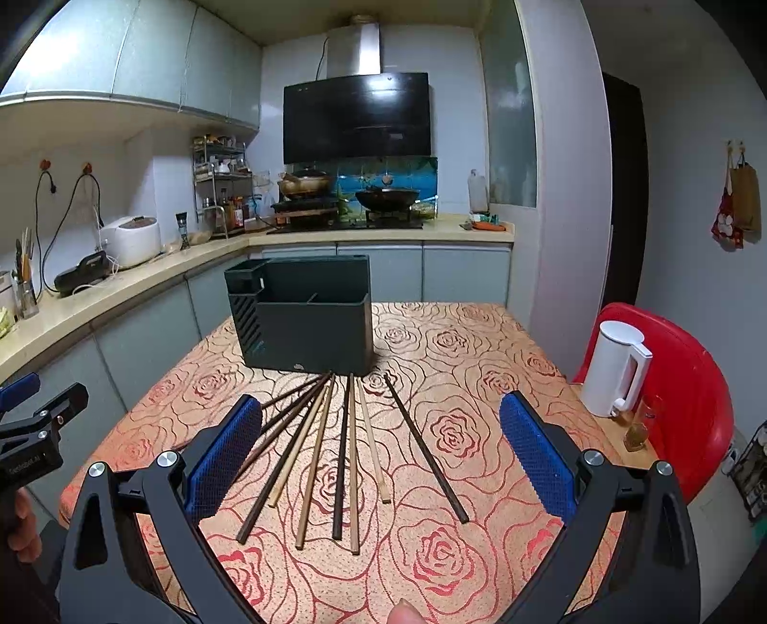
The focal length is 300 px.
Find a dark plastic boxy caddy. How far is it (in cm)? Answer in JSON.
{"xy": [302, 313], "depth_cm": 39.3}
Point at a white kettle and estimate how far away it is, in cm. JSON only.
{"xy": [621, 360], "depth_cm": 51.9}
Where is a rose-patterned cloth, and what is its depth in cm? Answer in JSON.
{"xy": [451, 360], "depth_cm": 45.6}
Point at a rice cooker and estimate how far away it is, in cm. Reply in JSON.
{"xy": [142, 241], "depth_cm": 88.6}
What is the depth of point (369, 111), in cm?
135.1
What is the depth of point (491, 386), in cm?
38.6
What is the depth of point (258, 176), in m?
1.641
